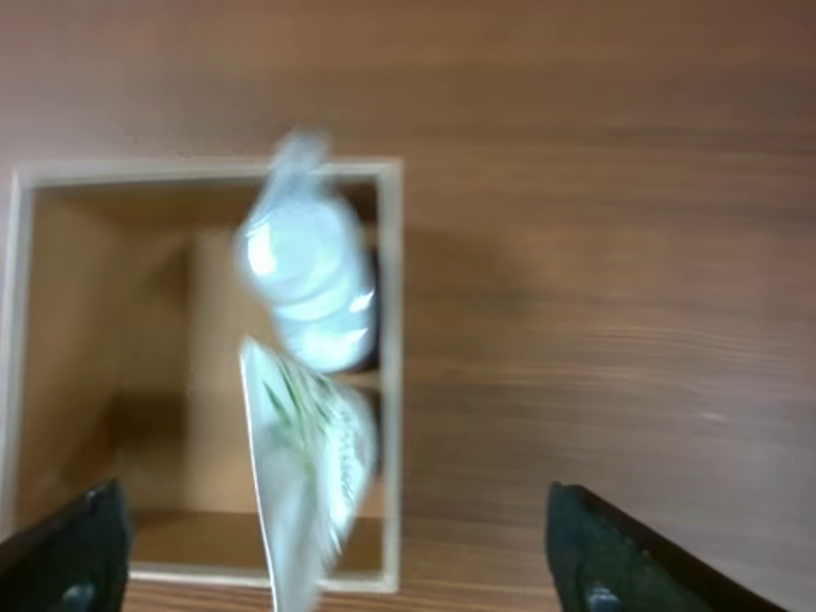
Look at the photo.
Question: What is the depth value of the bottle at (301, 257)?
Answer: 7 inches

Question: Sighting down the gripper, is the packet at (310, 415) within 0.9 inches of that line? Answer yes or no.
Answer: no

Question: Moving forward 6 inches along where it's aimed, does the hand stay short of the packet at (310, 415)? Answer yes or no.
Answer: no

Question: Can you see if the bottle at (301, 257) is left of the fingertips? Answer yes or no.
Answer: yes

